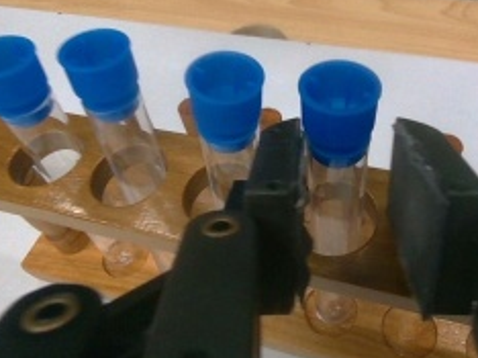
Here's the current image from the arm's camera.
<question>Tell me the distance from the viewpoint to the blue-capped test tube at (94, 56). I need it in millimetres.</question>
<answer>Around 105 mm.</answer>
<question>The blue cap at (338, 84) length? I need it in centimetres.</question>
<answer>Probably 1.9 cm.</answer>
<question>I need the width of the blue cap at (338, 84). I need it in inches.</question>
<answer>Maybe 0.5 in.</answer>
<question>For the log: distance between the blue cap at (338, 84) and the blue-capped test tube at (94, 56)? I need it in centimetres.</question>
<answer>Just about 6.1 cm.</answer>
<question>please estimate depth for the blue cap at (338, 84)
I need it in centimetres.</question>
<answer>The depth is 8.0 cm.</answer>
